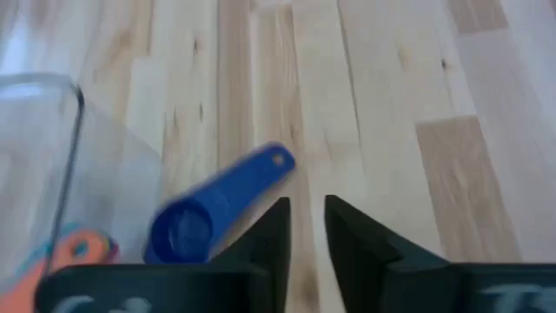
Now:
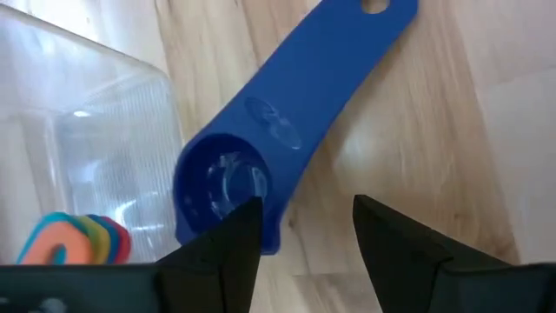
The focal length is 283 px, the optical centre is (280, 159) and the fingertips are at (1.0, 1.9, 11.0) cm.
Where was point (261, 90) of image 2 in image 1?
[221, 188]
